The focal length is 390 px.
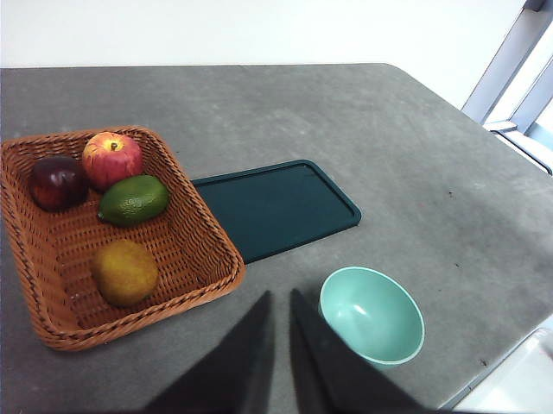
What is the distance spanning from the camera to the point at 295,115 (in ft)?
2.722

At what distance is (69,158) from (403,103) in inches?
32.61

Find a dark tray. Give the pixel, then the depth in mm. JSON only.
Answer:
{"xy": [274, 207], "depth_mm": 592}

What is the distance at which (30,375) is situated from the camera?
0.346m

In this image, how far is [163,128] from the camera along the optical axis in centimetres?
66.8

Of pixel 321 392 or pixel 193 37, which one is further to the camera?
pixel 193 37

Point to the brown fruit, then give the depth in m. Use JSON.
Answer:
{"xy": [124, 272], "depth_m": 0.384}

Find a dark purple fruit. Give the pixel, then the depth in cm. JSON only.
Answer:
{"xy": [57, 182], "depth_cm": 43.9}

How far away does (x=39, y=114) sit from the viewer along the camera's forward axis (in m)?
0.610

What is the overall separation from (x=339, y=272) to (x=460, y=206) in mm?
394

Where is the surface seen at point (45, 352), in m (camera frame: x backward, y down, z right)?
(-0.363, 0.134, -0.219)

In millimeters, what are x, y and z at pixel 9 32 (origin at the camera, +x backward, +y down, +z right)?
(-640, -288, -449)

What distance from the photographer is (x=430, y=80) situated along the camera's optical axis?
4.881ft

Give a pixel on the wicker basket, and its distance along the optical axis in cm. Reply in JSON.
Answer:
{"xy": [204, 260], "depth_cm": 45.0}

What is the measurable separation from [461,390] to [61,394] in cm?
41.7

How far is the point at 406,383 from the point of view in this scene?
442mm

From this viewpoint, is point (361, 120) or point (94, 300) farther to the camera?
point (361, 120)

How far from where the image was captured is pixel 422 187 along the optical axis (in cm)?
75.3

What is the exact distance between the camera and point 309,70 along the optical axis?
3.372ft

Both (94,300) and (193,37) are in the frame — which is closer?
(94,300)

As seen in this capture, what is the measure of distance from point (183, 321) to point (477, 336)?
14.87 inches
